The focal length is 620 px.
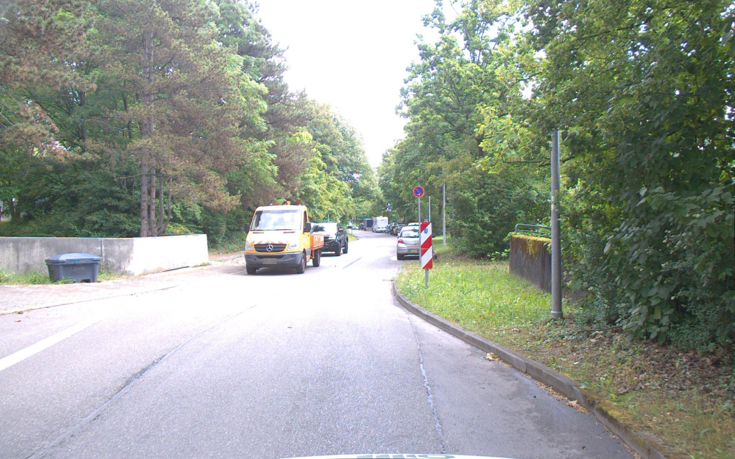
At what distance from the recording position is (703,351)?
6015mm

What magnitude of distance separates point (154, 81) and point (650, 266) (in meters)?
22.5

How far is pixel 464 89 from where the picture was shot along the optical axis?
23906 millimetres

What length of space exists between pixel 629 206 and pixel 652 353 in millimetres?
1788

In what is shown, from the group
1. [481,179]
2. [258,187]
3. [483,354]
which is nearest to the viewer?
[483,354]

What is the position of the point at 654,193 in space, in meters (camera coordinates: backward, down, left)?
(-6.94, -0.35, -3.15)

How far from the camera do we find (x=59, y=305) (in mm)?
12347

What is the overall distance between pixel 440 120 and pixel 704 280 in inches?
891

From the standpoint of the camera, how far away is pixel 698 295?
238 inches

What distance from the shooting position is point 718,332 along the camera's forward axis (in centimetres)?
605

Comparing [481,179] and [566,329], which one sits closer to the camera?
[566,329]

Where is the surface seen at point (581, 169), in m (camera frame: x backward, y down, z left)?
(-8.53, -0.74, -2.87)

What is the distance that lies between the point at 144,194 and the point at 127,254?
335 inches

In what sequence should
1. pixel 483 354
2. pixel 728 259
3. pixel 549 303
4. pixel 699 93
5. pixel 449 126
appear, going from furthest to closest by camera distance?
pixel 449 126 → pixel 549 303 → pixel 483 354 → pixel 699 93 → pixel 728 259

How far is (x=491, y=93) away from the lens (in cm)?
2601

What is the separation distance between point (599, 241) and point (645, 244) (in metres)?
1.66

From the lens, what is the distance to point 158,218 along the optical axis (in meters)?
28.1

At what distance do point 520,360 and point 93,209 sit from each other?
1014 inches

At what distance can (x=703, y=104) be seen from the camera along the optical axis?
608cm

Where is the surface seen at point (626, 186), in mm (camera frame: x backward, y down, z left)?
(-7190, -434, -2946)

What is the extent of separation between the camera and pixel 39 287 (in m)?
14.6

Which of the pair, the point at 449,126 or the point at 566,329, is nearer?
the point at 566,329

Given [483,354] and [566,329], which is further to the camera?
[566,329]
